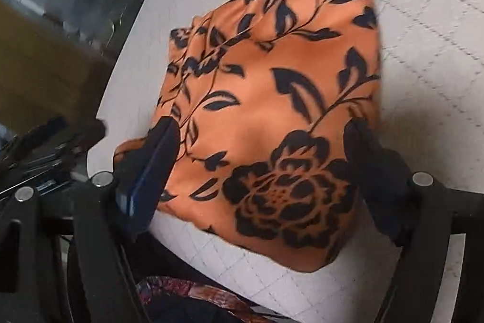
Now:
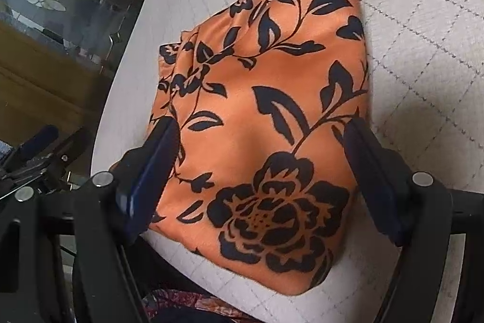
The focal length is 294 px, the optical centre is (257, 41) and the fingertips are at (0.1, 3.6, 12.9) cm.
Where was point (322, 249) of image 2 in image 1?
[336, 226]
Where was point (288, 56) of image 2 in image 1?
[305, 41]
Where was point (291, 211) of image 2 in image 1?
[309, 187]
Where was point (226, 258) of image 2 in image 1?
[242, 234]
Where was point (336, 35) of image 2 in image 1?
[352, 23]
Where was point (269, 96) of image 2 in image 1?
[287, 78]
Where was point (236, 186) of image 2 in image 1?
[252, 163]
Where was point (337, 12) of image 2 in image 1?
[353, 2]
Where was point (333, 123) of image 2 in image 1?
[349, 104]
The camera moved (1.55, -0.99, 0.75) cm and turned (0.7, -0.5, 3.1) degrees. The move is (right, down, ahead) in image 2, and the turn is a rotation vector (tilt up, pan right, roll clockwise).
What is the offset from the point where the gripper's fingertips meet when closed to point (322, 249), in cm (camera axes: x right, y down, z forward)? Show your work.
Match in image 1: (336, 226)
Lens distortion: too large to triangulate
Depth ≈ 12.3 cm
Right of the camera ≈ 3.4 cm
Down from the camera ≈ 10.9 cm
Offset = (right, down, depth) − fingertips = (3.4, 10.9, 12.3) − (0.1, 3.6, 12.9) = (3.3, 7.3, -0.6) cm
Between the fingers? no
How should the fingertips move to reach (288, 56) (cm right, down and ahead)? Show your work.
Match in image 1: (305, 41)
Lens distortion: small
Corrected for the turn = (305, 41) rotated by (-0.7, 0.5, -3.1) degrees = (308, 42)
Parallax in x = 308 − 288 = 20 px
Pixels from centre = 308 − 257 = 51 px
Depth = (focal length × move right − pixels from centre × move ahead) ÷ parallax = (294 × 1.55 − 51 × 0.75) ÷ 20 = (455.7 − 38.25) ÷ 20 = 417.45 ÷ 20 = 20.9 cm
Right of the camera = (x − centre x) × depth ÷ focal length = (288 − 257) × 20.9 ÷ 294 = 2.2 cm
Down from the camera = (y − centre y) × depth ÷ focal length = (56 − 41) × 20.9 ÷ 294 = 1.1 cm
Offset = (right, down, depth) − fingertips = (2.2, 1.1, 20.9) − (0.1, 3.6, 12.9) = (2.1, -2.5, 8.0) cm
Between the fingers? no
